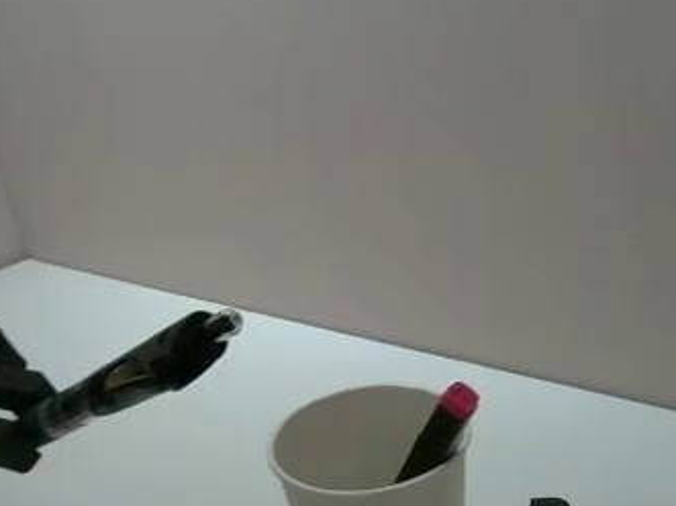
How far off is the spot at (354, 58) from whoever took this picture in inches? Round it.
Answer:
23 inches
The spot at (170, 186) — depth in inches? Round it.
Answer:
31 inches
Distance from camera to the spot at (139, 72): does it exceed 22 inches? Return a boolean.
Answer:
True
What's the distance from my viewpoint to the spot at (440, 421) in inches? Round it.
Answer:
12 inches
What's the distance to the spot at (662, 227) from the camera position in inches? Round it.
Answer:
19 inches
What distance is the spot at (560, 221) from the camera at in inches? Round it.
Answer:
21 inches
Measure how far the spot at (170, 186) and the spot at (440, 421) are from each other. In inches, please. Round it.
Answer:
21 inches
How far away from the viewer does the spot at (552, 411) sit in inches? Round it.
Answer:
21 inches
